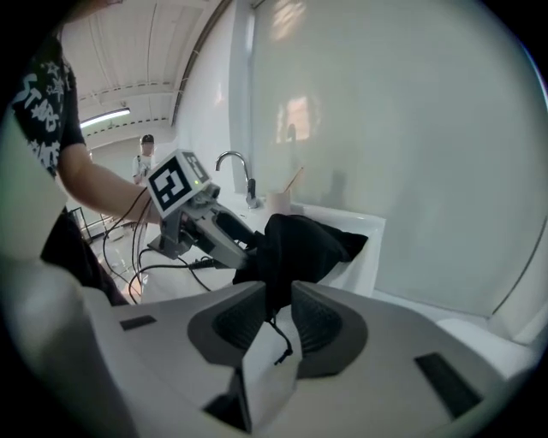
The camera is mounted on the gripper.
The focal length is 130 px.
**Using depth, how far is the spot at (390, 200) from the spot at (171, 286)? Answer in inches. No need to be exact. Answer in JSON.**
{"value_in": 31}

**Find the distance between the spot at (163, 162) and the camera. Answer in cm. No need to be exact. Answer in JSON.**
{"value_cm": 12}

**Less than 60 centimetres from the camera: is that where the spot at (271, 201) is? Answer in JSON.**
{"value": true}

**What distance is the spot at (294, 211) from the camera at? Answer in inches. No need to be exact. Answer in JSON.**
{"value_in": 18}

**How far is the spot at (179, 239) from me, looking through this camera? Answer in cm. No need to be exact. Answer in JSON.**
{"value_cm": 15}

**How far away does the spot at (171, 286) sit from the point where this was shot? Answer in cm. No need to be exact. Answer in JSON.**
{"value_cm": 31}

